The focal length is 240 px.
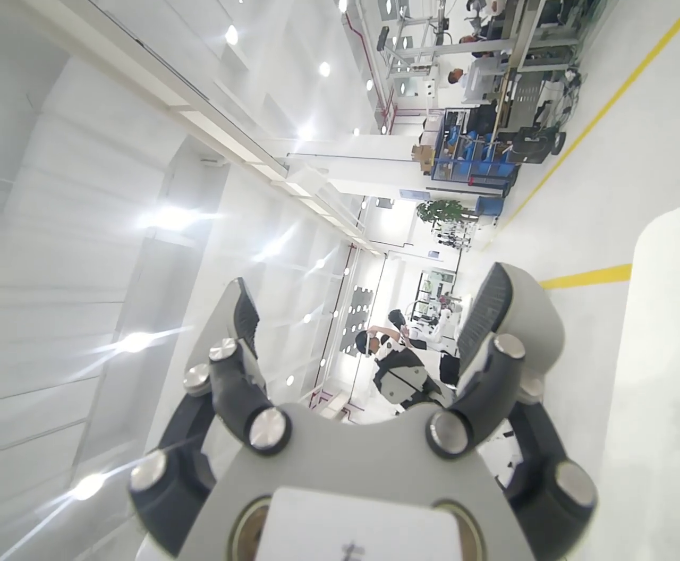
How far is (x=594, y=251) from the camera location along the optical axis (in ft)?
5.62

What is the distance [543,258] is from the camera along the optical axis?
8.221 feet

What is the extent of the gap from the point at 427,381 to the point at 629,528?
0.33 m

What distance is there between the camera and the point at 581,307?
1.69m

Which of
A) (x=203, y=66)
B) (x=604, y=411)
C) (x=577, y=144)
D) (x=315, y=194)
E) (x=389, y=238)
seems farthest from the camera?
(x=389, y=238)

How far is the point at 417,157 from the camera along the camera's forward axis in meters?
5.12

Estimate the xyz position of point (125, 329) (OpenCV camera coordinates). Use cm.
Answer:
(-365.9, 104.3, 369.1)

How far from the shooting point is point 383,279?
8.40m

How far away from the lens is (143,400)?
3917mm

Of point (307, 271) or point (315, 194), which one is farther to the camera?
point (307, 271)

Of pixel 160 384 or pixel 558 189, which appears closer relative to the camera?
pixel 558 189

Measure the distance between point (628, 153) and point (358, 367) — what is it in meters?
7.72

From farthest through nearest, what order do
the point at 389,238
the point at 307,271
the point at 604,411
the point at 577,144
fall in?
the point at 389,238 → the point at 307,271 → the point at 577,144 → the point at 604,411

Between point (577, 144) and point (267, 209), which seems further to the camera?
point (267, 209)

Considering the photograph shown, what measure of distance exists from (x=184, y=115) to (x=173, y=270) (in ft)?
8.55

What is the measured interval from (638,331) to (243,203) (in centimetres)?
560.8

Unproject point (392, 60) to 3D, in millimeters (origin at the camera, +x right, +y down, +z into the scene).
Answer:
(501, -3174, 3717)

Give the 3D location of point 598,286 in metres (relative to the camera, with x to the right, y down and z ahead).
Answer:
(1.580, 0.159, 1.572)

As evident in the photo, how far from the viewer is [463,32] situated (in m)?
3.61

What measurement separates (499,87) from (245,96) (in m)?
4.26

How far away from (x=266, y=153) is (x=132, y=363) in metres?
4.33

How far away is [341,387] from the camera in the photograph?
7.99 m

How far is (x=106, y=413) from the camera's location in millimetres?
3562
